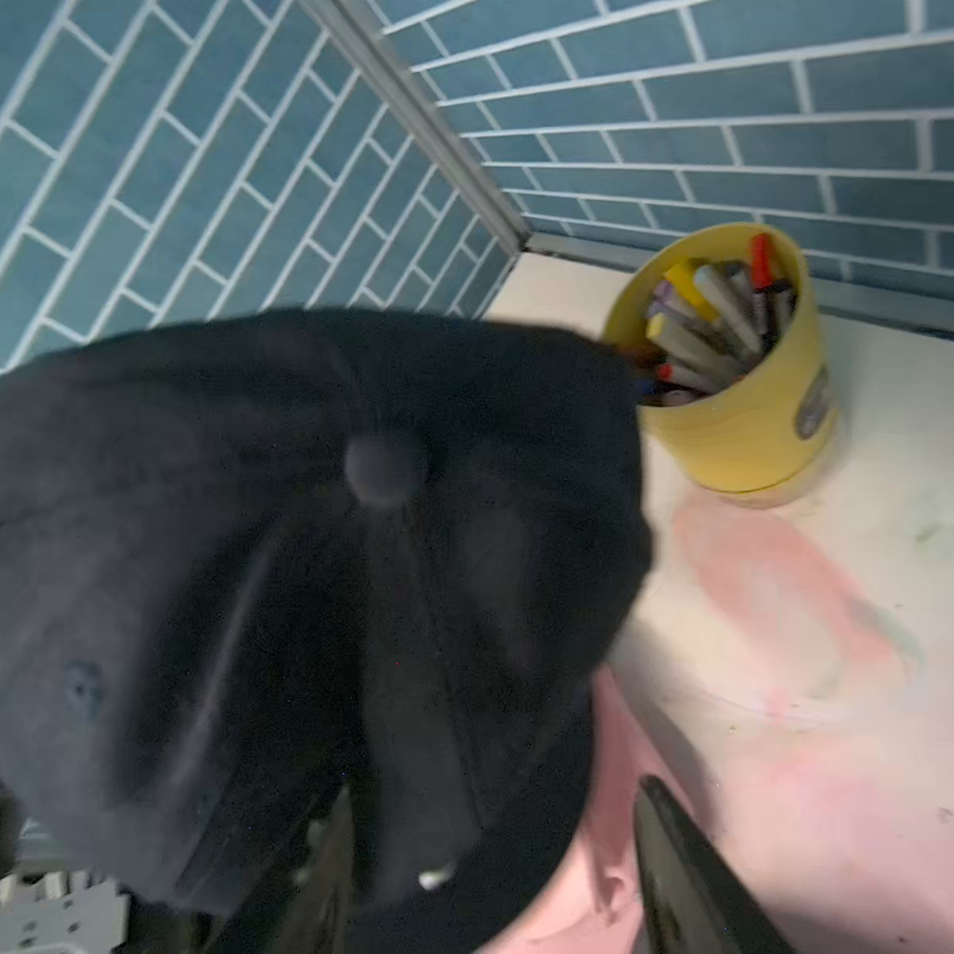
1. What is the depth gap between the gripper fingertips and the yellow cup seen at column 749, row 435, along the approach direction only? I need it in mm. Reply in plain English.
Approx. 228 millimetres.
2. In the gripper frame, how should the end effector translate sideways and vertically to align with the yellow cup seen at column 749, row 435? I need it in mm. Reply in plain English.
The gripper should go 153 millimetres to the right and 21 millimetres down.
